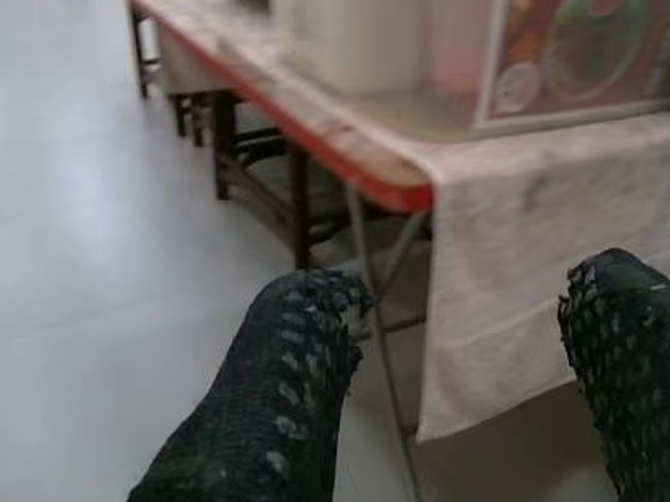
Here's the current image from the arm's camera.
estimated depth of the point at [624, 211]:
20.2 inches
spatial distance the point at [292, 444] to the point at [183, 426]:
0.4 inches
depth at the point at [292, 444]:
2.5 inches
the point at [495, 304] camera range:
19.6 inches
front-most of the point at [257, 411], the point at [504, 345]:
the point at [257, 411]
